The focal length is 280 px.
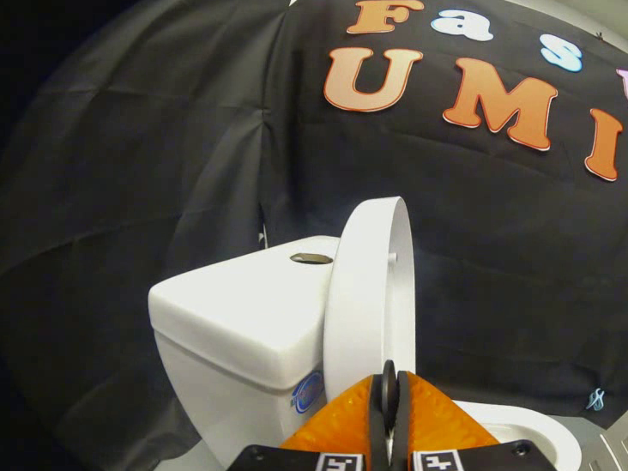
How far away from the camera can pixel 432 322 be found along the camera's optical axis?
974 millimetres

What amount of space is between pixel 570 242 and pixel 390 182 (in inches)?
28.65

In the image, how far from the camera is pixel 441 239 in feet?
2.957

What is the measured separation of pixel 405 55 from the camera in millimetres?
800

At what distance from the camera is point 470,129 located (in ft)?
2.542

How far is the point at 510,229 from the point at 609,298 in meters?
0.615

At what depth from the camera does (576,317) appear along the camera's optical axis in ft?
2.213

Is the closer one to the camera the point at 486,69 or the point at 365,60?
the point at 486,69

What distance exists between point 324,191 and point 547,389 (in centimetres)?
147.9

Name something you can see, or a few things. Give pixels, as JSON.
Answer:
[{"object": "round flush button", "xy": [310, 257]}, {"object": "cistern", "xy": [244, 323]}, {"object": "toilet lid", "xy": [370, 297]}]

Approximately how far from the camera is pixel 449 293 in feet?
3.027

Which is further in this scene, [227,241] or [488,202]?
[227,241]

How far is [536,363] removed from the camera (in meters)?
0.773

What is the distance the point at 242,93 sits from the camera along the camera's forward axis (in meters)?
0.878

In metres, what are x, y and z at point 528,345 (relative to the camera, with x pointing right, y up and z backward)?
(0.854, -0.520, -0.788)

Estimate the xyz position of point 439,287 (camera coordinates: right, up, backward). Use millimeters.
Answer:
(464, -224, -938)

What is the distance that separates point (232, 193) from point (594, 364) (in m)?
1.785
